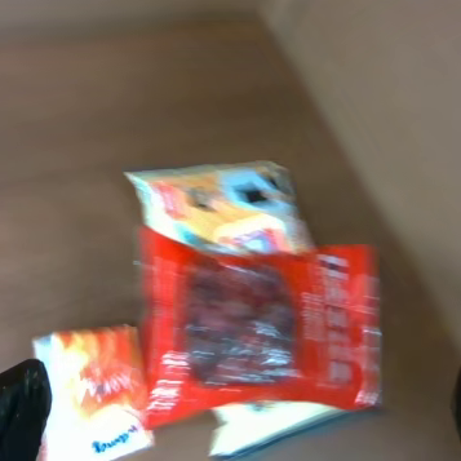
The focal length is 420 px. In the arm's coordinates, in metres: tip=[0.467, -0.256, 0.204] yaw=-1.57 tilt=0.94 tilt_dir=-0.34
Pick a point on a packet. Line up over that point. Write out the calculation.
Packet: at (96, 424)
Where the gripper would land: (118, 405)
Offset right in the picture ≈ -0.011 m
Offset up in the picture ≈ -0.010 m
Picture right, in the arm's axes = (cos(yaw), sin(yaw)) = (cos(-1.57), sin(-1.57)) = (0.001, -1.000)
Picture up, in the arm's axes = (-sin(yaw), cos(yaw)) = (1.000, 0.001)
Move = offset right × picture right + offset up × picture up = -0.011 × (0.001, -1.000) + (-0.010) × (1.000, 0.001) = (-0.010, 0.011) m
Target = tip + move = (0.467, -0.256) + (-0.010, 0.011) = (0.457, -0.245) m
Distance to move = √((-0.010)² + 0.011²) = 0.015 m
Lined up to begin with (within 0.02 m)? 0.015 < 0.02, so yes
